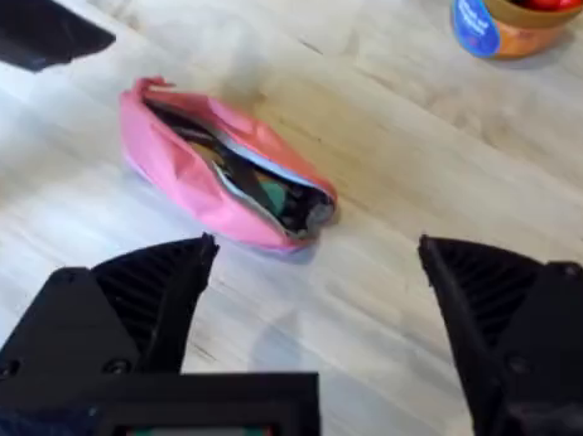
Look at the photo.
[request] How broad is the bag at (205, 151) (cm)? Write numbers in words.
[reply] ten centimetres
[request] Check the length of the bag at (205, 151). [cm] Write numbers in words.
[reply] twenty-two centimetres
